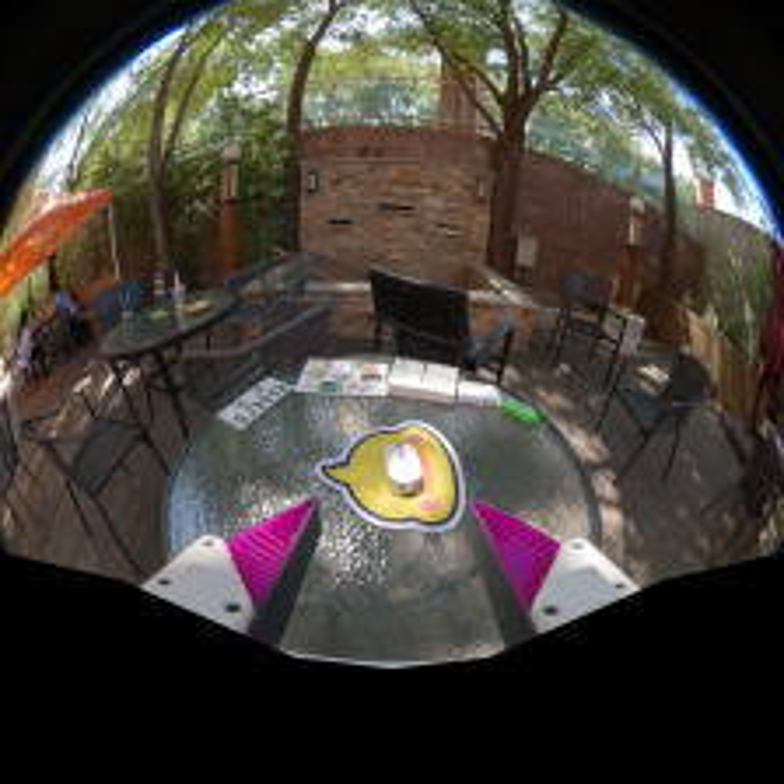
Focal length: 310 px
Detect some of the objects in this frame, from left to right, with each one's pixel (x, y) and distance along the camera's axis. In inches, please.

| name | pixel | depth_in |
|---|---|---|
| round glass table | [148, 330] | 39.4 |
| lamp post | [229, 159] | 89.0 |
| black metal chair | [278, 278] | 89.8 |
| black metal chair | [292, 334] | 36.8 |
| yellow mouse pad | [355, 474] | 19.3 |
| round glass table | [369, 593] | 12.7 |
| white computer mouse | [404, 470] | 18.5 |
| open book | [418, 379] | 27.3 |
| black metal chair | [425, 320] | 46.8 |
| green bottle | [516, 407] | 25.4 |
| black metal chair | [586, 299] | 93.4 |

